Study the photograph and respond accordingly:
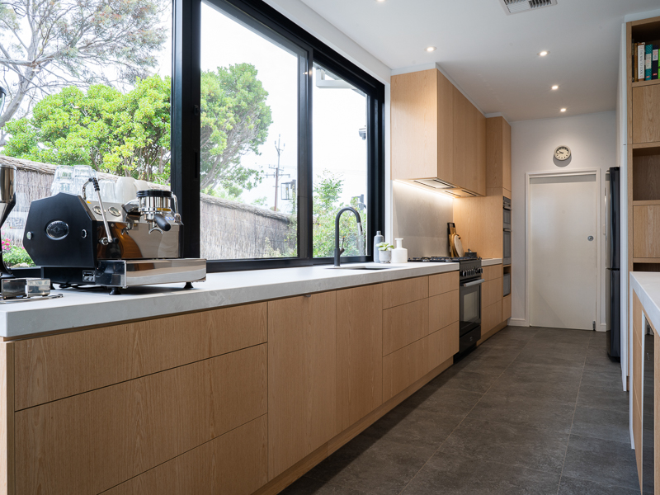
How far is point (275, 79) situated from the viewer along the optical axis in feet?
9.74

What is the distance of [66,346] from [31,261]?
77 centimetres

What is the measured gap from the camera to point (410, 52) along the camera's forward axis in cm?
382

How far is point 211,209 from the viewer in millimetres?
2458

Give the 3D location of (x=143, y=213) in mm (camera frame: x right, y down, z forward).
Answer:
(-551, -101, 1396)

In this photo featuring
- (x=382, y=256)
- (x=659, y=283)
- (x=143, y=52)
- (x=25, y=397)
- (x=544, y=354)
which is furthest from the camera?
(x=544, y=354)

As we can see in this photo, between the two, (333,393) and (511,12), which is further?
(511,12)

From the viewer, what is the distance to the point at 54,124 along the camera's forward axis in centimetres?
172

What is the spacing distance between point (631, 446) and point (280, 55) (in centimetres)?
292

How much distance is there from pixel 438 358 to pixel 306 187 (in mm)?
1633

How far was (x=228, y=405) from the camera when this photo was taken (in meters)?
1.57

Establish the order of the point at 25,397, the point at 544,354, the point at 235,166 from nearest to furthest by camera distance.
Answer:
the point at 25,397
the point at 235,166
the point at 544,354

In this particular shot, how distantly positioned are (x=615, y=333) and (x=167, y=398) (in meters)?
4.01

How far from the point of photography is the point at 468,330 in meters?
4.35

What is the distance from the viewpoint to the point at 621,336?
372 centimetres

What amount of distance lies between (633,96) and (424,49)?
150cm

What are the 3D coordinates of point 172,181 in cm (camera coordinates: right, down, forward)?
(-74, -31, 223)

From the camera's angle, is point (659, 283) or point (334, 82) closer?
point (659, 283)

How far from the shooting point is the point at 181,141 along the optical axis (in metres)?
2.23

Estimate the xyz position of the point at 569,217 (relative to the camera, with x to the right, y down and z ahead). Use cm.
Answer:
(291, -37, 585)

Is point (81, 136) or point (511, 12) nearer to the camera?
point (81, 136)

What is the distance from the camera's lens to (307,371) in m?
2.02

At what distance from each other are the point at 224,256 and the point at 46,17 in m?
1.32
